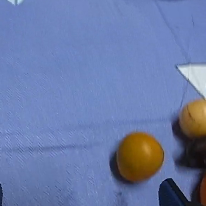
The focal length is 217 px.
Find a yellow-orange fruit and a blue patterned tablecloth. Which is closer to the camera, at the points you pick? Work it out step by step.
Yellow-orange fruit: pixel (140, 157), depth ≈ 14.4 cm
Blue patterned tablecloth: pixel (30, 69), depth ≈ 20.3 cm
Depths: 14.4 < 20.3
Answer: yellow-orange fruit
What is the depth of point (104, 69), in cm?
21.0
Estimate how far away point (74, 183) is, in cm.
16.3
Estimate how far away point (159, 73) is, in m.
0.214
